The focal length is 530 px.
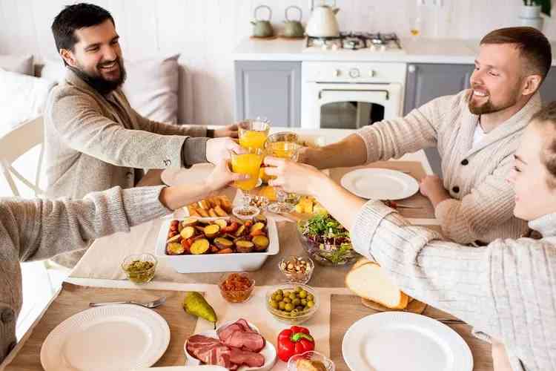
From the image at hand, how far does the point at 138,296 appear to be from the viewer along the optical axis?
4.37 feet

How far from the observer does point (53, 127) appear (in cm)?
191

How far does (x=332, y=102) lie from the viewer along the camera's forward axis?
3410mm

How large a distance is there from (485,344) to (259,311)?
0.52m

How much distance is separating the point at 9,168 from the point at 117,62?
0.58 m

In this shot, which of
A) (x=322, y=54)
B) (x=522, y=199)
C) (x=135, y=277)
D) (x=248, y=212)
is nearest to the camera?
(x=522, y=199)

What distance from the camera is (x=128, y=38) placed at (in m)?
3.88

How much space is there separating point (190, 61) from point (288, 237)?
2.66 metres

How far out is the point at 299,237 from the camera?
1589 millimetres

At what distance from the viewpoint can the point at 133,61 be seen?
376cm

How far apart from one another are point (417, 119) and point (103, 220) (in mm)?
1201

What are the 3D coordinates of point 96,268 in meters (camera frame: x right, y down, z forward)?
(-0.49, 0.23, 1.44)

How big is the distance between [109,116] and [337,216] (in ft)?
3.66

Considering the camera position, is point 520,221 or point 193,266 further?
point 520,221

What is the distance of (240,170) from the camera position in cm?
150

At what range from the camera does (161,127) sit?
2.21 m

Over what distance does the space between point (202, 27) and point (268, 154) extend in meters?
2.60

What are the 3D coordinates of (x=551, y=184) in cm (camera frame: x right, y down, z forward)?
(55, 0, 107)

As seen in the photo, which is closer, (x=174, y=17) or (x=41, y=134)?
(x=41, y=134)

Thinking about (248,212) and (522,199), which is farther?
(248,212)

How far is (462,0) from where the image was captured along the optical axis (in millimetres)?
3676

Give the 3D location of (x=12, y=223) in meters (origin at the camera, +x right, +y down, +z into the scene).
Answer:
(-0.65, 0.09, 1.30)

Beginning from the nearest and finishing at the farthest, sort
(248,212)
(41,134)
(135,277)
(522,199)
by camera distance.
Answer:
(522,199), (135,277), (248,212), (41,134)
